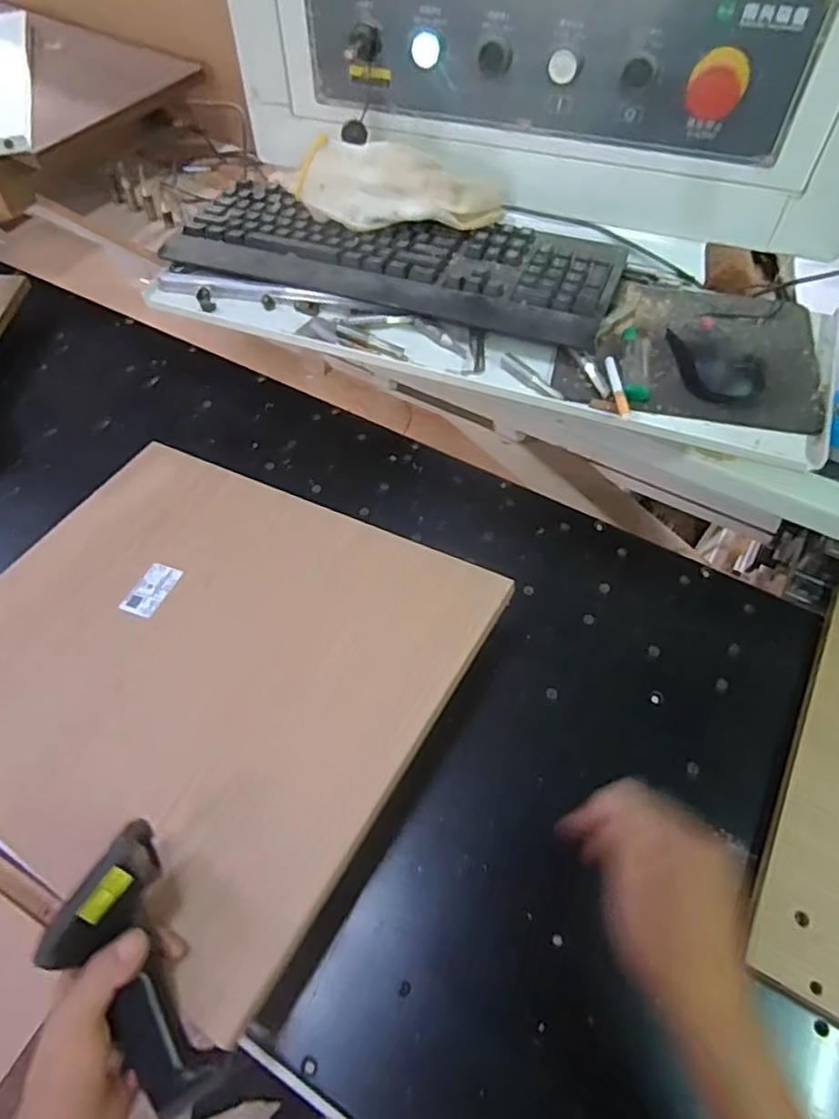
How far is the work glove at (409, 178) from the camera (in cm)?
63.9
